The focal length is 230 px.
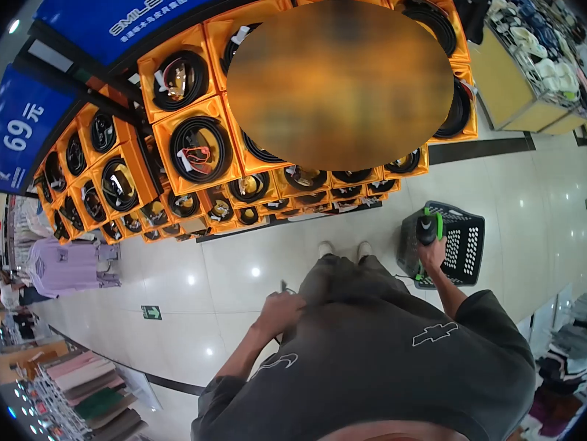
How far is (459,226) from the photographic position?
1.173 metres

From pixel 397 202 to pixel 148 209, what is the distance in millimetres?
1505

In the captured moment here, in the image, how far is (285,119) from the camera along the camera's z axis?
36.9cm

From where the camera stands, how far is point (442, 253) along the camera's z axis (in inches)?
23.32

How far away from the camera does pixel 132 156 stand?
39.1cm

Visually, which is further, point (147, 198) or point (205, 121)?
point (147, 198)

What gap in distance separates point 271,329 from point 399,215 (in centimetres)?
134.7

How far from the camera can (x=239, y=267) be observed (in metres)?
1.606

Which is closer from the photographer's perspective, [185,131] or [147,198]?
[185,131]

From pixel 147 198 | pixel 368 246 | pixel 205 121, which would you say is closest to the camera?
pixel 205 121

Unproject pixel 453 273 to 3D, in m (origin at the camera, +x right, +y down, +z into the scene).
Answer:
(1.006, 0.341, 1.135)

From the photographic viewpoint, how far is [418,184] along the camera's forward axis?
143.1cm

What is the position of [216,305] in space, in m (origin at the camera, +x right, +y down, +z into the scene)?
(-0.630, 0.695, 1.689)

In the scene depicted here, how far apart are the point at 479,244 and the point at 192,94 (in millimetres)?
1378

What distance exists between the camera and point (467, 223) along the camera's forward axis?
1.056m

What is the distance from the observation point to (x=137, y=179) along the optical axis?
0.403 m

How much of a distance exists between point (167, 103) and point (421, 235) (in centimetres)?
74.4

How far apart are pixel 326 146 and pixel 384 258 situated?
49.12 inches

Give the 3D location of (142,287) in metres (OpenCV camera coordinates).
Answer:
(-1.566, 0.691, 1.881)

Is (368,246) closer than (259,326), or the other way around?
(259,326)

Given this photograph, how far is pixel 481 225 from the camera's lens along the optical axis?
92.4 centimetres

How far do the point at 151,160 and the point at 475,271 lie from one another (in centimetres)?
147.1

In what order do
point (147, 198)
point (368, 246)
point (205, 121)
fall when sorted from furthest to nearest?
point (368, 246) → point (147, 198) → point (205, 121)
